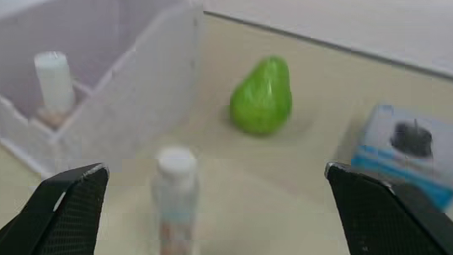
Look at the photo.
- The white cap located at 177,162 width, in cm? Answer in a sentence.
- The width of the white cap located at 177,162 is 2.3 cm.
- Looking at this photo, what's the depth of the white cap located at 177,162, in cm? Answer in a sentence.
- The depth at the white cap located at 177,162 is 19.6 cm.
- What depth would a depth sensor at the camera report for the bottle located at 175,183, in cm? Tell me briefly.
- The depth of the bottle located at 175,183 is 19.8 cm.
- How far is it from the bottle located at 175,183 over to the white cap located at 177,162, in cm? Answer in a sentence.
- From the bottle located at 175,183 to the white cap located at 177,162 it is 1.4 cm.
